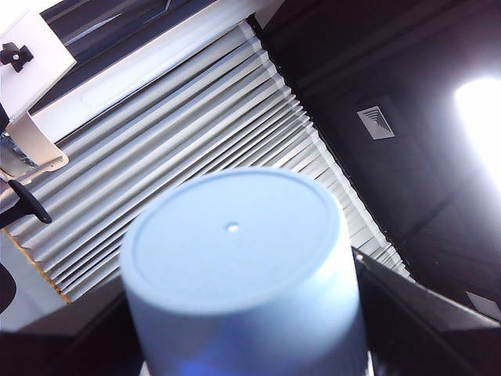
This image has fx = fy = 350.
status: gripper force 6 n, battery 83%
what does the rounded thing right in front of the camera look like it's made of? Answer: smooth plastic
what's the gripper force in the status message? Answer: 6 n
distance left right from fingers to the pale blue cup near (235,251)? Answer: 5 mm to the left
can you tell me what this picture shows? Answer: a tilted indoor view with a pale blue round object close to the camera, closed vertical blinds behind it, and a dark ceiling with a bright light.
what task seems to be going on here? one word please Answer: holding
